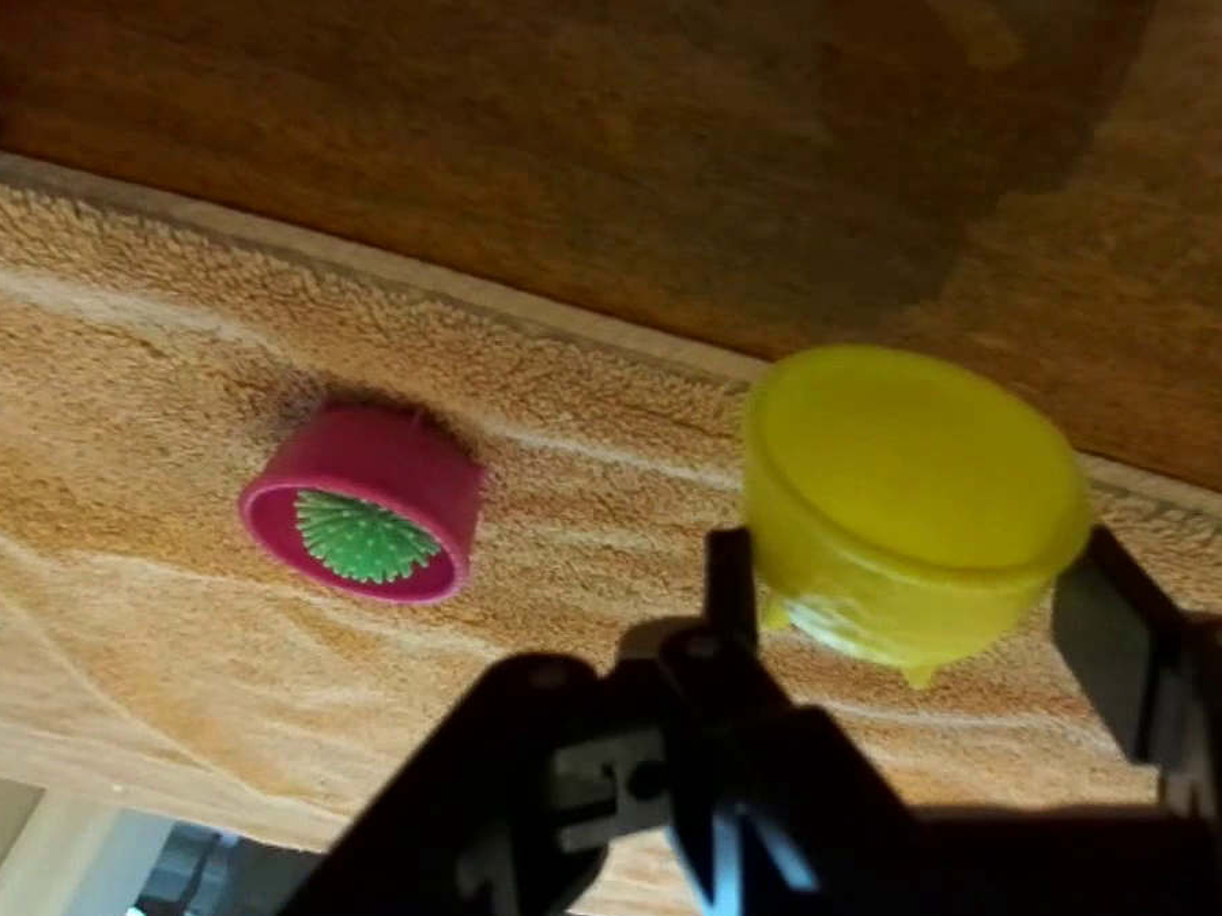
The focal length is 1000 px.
how wide would u say the green spiky ball is
Give it in m.
0.036 metres
I want to know how far the green spiky ball is from the camera. Give it in m.
0.266 metres
